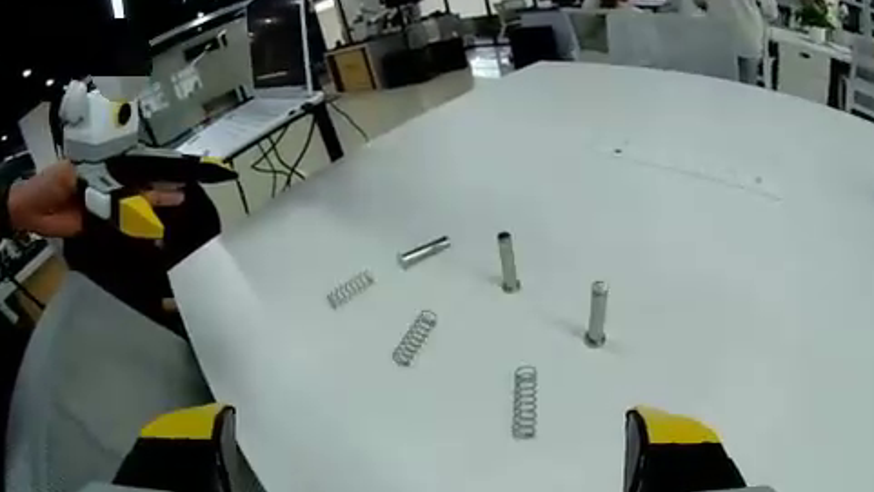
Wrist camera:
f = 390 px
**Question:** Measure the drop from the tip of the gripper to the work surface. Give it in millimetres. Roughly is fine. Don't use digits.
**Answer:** One hundred twenty-four millimetres.

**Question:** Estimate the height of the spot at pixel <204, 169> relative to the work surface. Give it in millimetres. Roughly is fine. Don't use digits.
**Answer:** One hundred sixty-six millimetres.

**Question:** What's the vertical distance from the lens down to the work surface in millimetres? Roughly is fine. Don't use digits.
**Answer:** Two hundred forty-five millimetres.

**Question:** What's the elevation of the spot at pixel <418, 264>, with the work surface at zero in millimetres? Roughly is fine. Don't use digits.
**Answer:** Zero millimetres.

